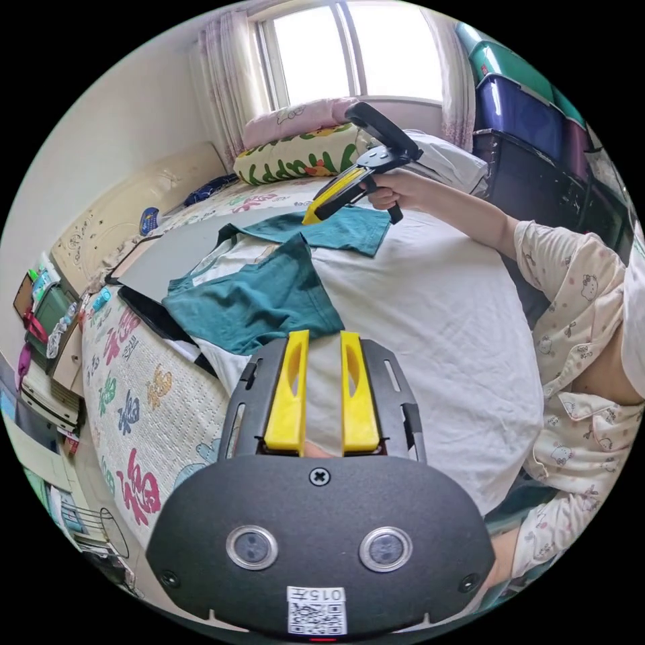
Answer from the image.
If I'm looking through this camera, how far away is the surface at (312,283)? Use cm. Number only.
47.1
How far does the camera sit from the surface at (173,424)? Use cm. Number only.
31.8
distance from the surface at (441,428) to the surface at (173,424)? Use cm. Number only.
55.5
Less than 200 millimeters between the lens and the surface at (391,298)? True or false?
false
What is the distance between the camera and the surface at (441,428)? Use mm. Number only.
253
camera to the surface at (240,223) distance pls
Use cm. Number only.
89.5
